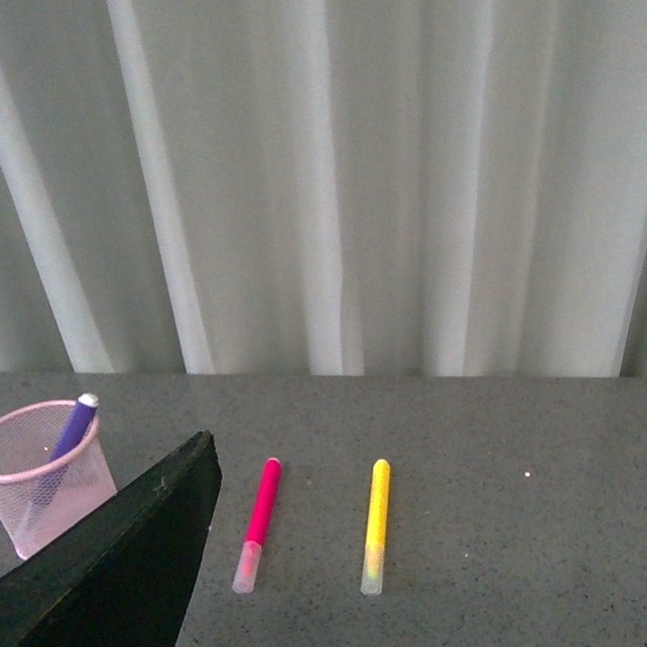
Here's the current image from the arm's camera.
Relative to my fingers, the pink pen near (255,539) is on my left.
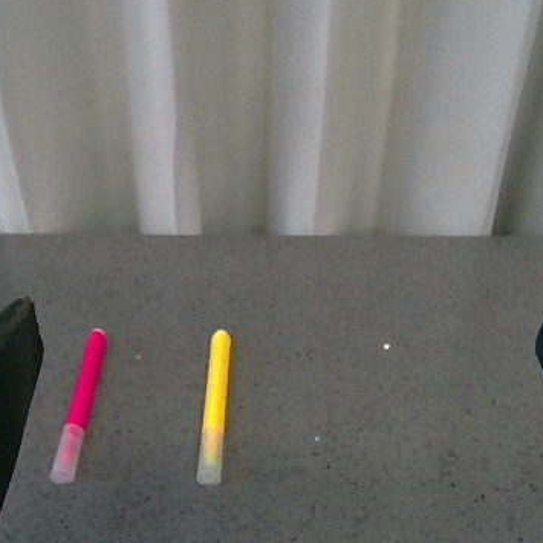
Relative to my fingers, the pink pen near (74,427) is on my left.
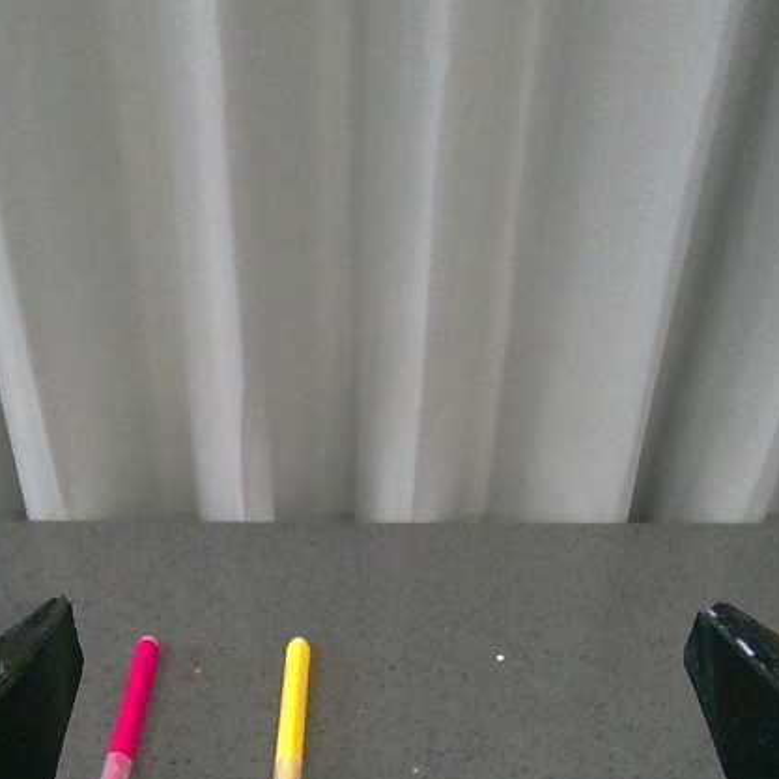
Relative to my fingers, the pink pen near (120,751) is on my left.
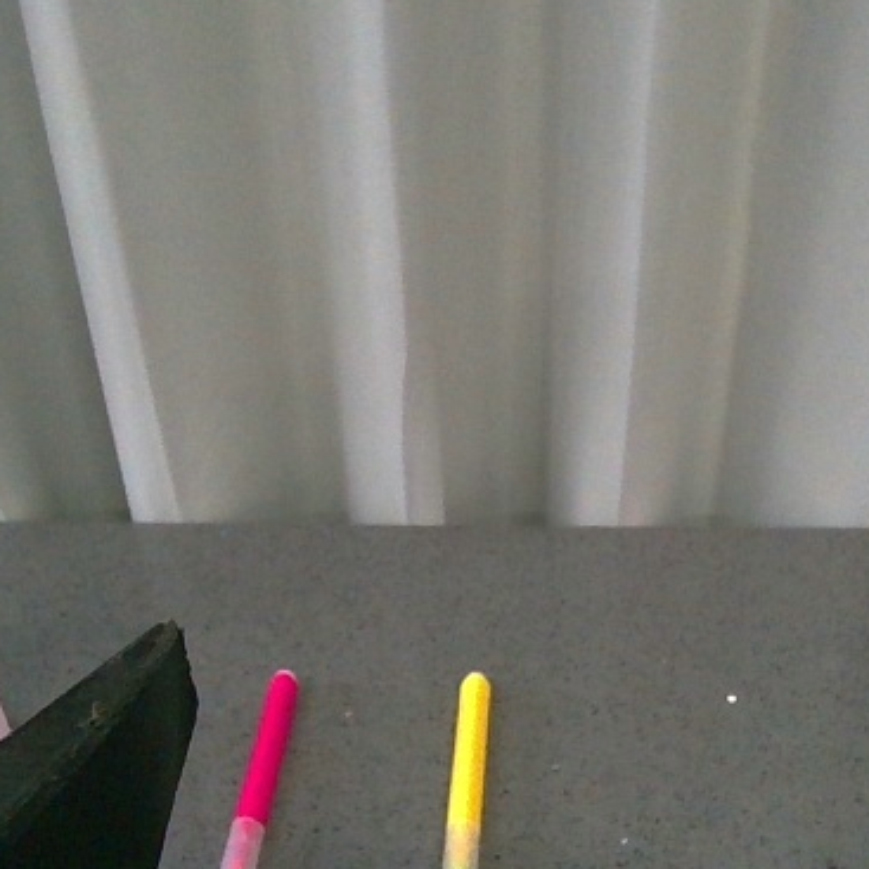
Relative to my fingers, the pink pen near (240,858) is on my left.
